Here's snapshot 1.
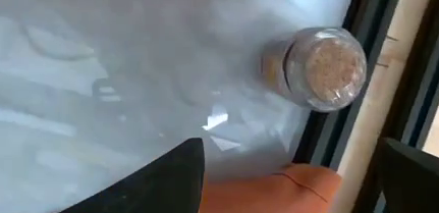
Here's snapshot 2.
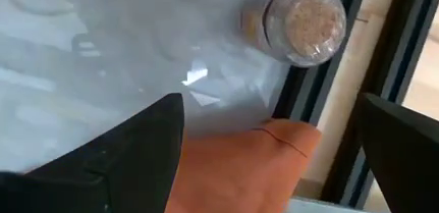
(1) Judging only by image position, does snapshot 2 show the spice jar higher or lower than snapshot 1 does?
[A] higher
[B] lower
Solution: A
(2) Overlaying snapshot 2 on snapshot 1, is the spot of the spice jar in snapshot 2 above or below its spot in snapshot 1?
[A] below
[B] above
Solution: B
